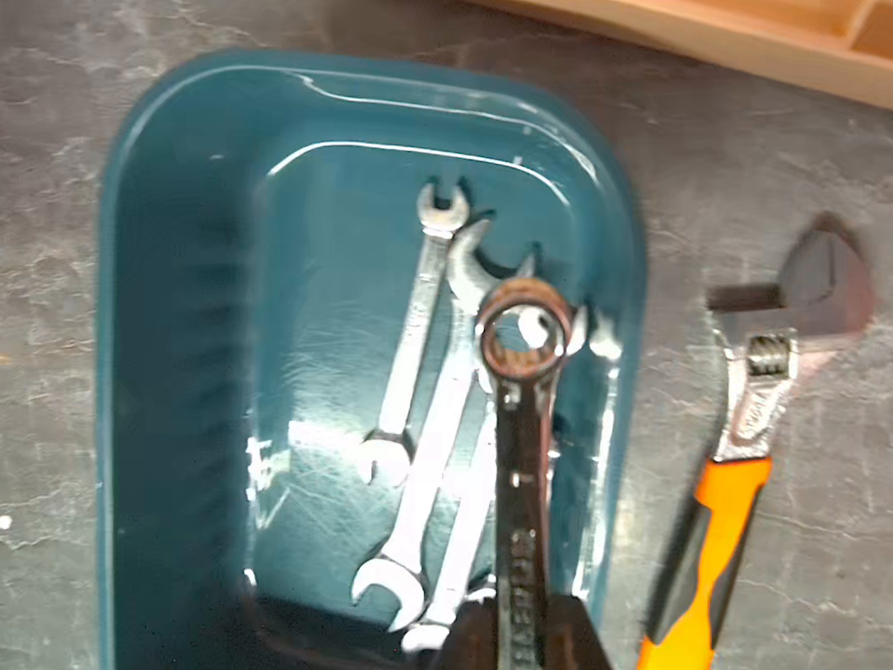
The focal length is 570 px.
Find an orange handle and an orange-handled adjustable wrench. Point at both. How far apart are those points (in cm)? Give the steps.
Orange handle: pixel (700, 573), depth: about 22.9 cm
Orange-handled adjustable wrench: pixel (784, 326), depth: about 21.3 cm
Gap in the image plane: about 9.7 cm
Depth gap = 22.9 - 21.3 = 1.6 cm
Straight-line distance = sqrt(gap in the image plane^2 + depth gap^2) = sqrt(9.7^2 + 1.6^2) = 9.8 cm
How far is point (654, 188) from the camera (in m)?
0.223
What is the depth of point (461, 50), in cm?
22.1
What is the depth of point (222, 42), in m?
0.229
